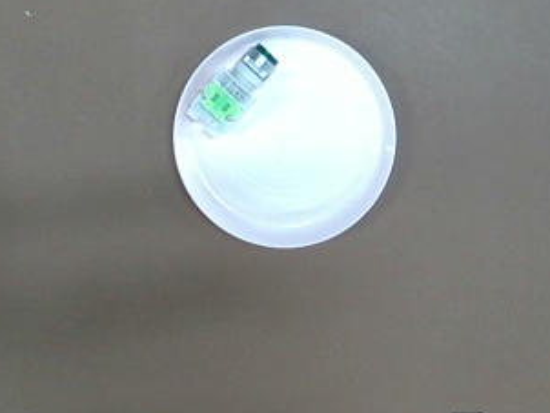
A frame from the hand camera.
the plate seen at (299, 168) distance from lens	60.1 cm
the plate seen at (299, 168) width (real)	18.5 cm
